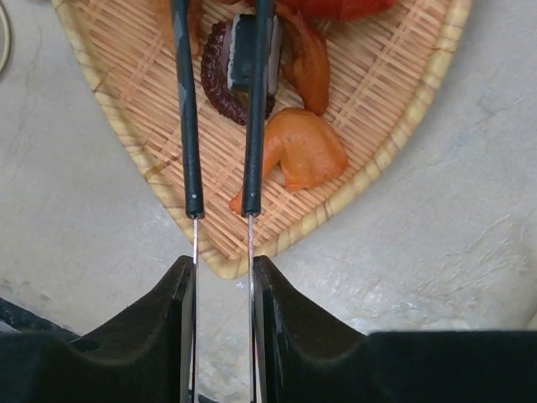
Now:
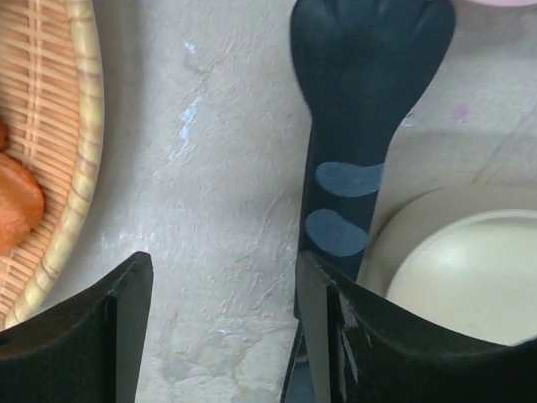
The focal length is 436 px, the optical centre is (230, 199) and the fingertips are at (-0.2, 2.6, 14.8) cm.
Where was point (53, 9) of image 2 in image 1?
[421, 36]
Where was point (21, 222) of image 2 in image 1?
[335, 171]
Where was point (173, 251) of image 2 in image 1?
[402, 231]
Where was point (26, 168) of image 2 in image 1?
[336, 134]
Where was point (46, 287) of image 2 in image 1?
[320, 223]
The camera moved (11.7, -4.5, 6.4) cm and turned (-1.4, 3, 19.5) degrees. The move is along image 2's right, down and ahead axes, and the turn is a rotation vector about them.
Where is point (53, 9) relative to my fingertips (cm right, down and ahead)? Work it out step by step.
In image 1: (421, 36)
Lens distortion: small
Without the rotation = (421, 36) rotated by (1.4, -3, -19.5) degrees = (331, -24)
Parallax in x = 331 - 53 = 278 px
Pixels from centre = 331 - 230 = 101 px
Depth = (focal length * move right - pixels from centre * move ahead) / parallax = (436 * 11.7 - 101 * 6.4) / 278 = (5101.2 - 646.4) / 278 = 4454.8 / 278 = 16.0 cm
Right of the camera = (x - centre x) * depth / focal length = (53 - 230) * 16.0 / 436 = -6.5 cm
Down from the camera = (y - centre y) * depth / focal length = (9 - 199) * 16.0 / 436 = -7.0 cm
From the fingertips = (right, down, depth) - fingertips = (-6.5, -7.0, 16.0) - (-0.2, 2.6, 14.8) = (-6.3, -9.6, 1.2) cm
Would the fingertips close on that exact spot? no
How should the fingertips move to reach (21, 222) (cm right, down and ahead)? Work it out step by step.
In image 1: (335, 171)
Lens distortion: small
Without the rotation = (335, 171) rotated by (1.4, -3, -19.5) degrees = (295, 131)
Parallax in x = 295 - 21 = 274 px
Pixels from centre = 295 - 230 = 65 px
Depth = (focal length * move right - pixels from centre * move ahead) / parallax = (436 * 11.7 - 65 * 6.4) / 274 = (5101.2 - 416) / 274 = 4685.2 / 274 = 17.1 cm
Right of the camera = (x - centre x) * depth / focal length = (21 - 230) * 17.1 / 436 = -8.2 cm
Down from the camera = (y - centre y) * depth / focal length = (222 - 199) * 17.1 / 436 = 0.9 cm
From the fingertips = (right, down, depth) - fingertips = (-8.2, 0.9, 17.1) - (-0.2, 2.6, 14.8) = (-8.0, -1.7, 2.3) cm
Would the fingertips close on that exact spot? no
